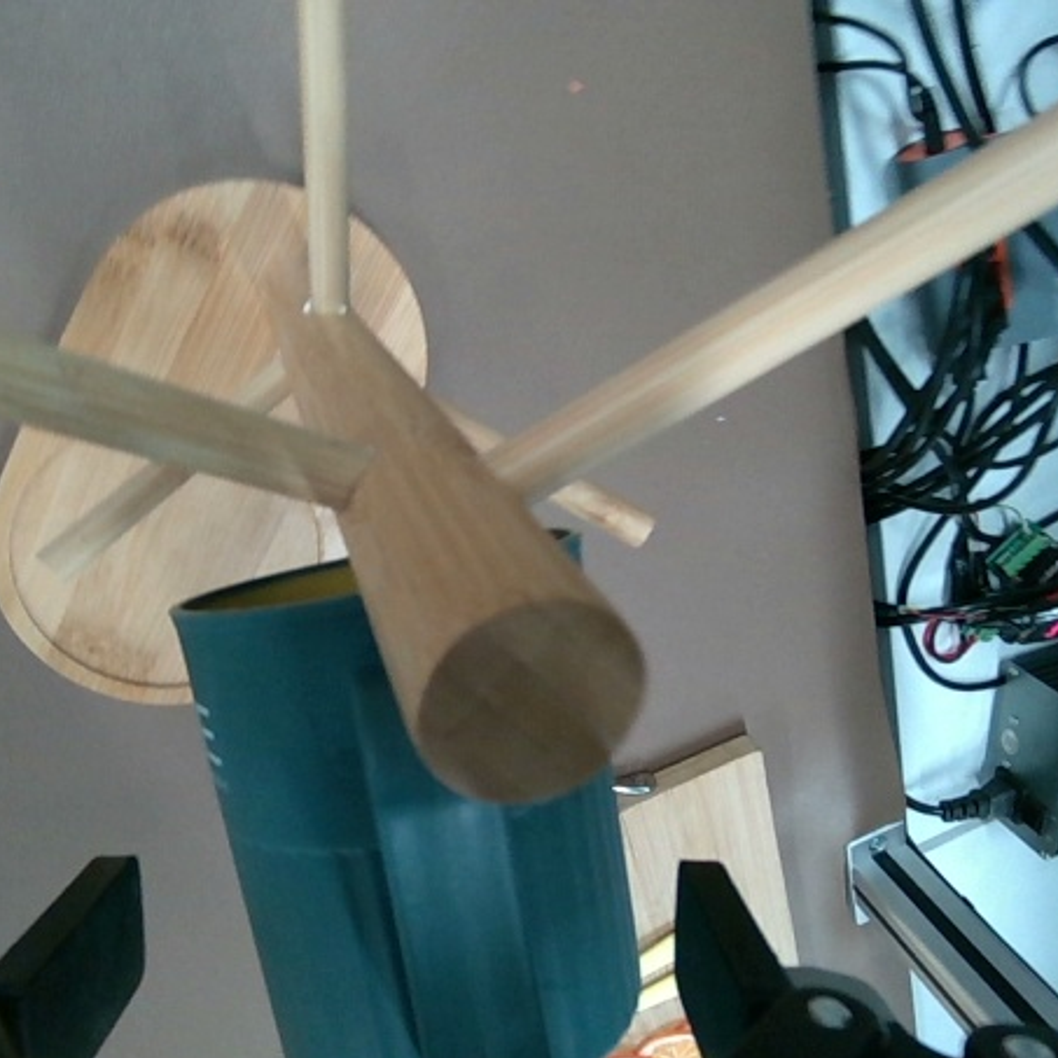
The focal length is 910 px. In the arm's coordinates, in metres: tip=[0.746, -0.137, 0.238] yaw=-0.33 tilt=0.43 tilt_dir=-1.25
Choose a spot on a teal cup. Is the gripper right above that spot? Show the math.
Teal cup: at (444, 935)
Spot straight below the gripper: (408, 912)
Error right in the picture: about 0.001 m
Error up in the picture: about 0.017 m (measured parallel to the ground, though from here the point appears below the landing spot)
Picture right, in the arm's axes = (cos(yaw), sin(yaw)) = (cos(-0.33), sin(-0.33)) = (0.946, -0.324)
Picture up, in the arm's axes = (-sin(yaw), cos(yaw)) = (0.324, 0.946)
Move = error right * picture right + error up * picture up = 0.001 * (0.946, -0.324) + 0.017 * (0.324, 0.946) = (0.006, 0.016) m
New position = tip + move = (0.746, -0.137) + (0.006, 0.016) = (0.752, -0.121) m
Distance to move = sqrt(0.006^2 + 0.016^2) = 0.017 m
Lined up (within 0.02 m)? 0.017 < 0.02, so yes
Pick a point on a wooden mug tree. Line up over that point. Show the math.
Wooden mug tree: at (517, 671)
Spot straight below the gripper: (408, 912)
Error right in the picture: about 0.003 m
Error up in the picture: about 0.080 m
Picture right, in the arm's axes = (cos(yaw), sin(yaw)) = (cos(-0.33), sin(-0.33)) = (0.946, -0.324)
Picture up, in the arm's axes = (-sin(yaw), cos(yaw)) = (0.324, 0.946)
Move = error right * picture right + error up * picture up = 0.003 * (0.946, -0.324) + 0.080 * (0.324, 0.946) = (0.029, 0.075) m
New position = tip + move = (0.746, -0.137) + (0.029, 0.075) = (0.775, -0.062) m
Distance to move = sqrt(0.029^2 + 0.075^2) = 0.080 m
Lined up before moving (within 0.02 m)? 0.080 >= 0.02, so no
